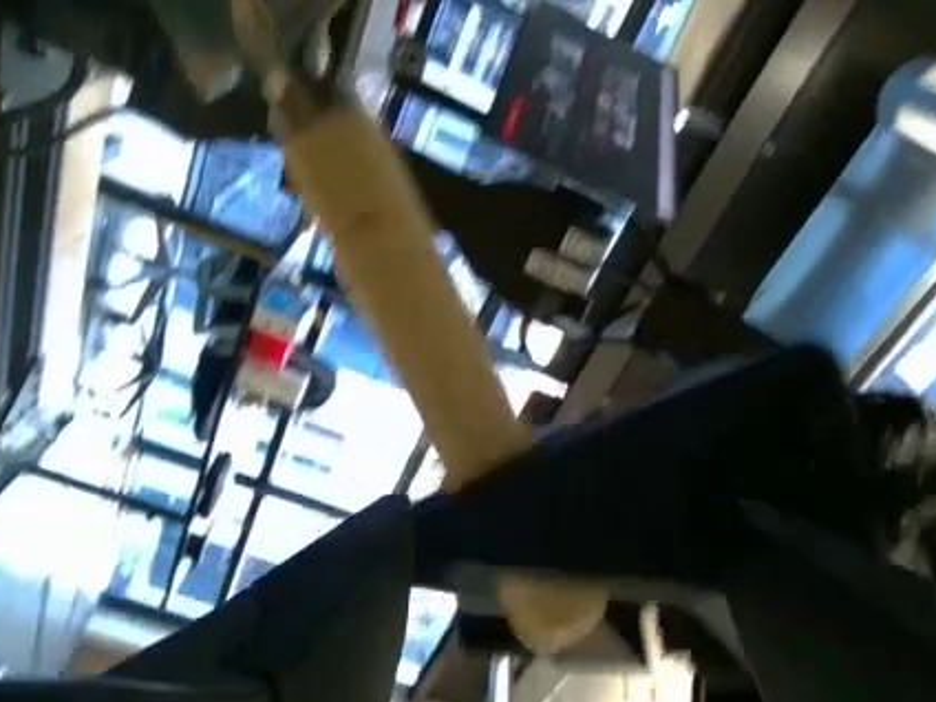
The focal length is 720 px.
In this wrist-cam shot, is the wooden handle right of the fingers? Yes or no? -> no
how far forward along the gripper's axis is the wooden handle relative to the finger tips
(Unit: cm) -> 1.6
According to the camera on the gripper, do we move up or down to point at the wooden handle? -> up
